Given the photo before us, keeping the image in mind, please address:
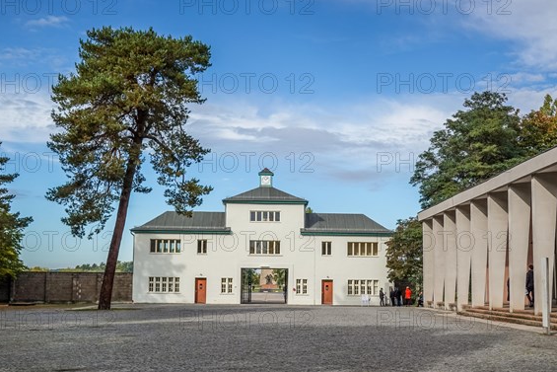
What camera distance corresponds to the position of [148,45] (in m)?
30.8

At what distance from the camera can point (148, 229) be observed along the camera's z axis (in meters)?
55.6

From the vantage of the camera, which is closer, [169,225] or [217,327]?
[217,327]

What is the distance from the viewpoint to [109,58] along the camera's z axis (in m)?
30.7

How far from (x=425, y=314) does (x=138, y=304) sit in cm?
2612

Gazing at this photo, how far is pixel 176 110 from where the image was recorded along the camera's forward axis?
32.6 meters

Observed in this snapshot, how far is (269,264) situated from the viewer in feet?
184

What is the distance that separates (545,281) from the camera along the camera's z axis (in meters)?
16.6

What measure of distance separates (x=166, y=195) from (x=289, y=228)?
24828mm

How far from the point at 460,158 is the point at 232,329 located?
31776 mm

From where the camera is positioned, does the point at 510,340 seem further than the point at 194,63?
No

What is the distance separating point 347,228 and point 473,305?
30083mm

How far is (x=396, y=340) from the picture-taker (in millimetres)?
14984

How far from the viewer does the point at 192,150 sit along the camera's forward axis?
33.0 meters

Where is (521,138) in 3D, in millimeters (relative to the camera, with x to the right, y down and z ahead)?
(16717, -3261, 46485)

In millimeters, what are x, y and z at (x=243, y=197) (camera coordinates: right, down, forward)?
(-2998, 1000, 56829)

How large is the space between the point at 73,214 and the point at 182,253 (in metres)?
25.7

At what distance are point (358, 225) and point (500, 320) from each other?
120 ft

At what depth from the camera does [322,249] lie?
56.7 metres

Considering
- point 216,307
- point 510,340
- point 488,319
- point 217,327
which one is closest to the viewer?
point 510,340

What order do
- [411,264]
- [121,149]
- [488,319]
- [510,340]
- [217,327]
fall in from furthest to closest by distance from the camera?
[411,264]
[121,149]
[488,319]
[217,327]
[510,340]

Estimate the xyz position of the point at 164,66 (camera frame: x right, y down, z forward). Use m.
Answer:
(-5.35, -5.58, 31.49)

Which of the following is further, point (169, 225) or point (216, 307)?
point (169, 225)
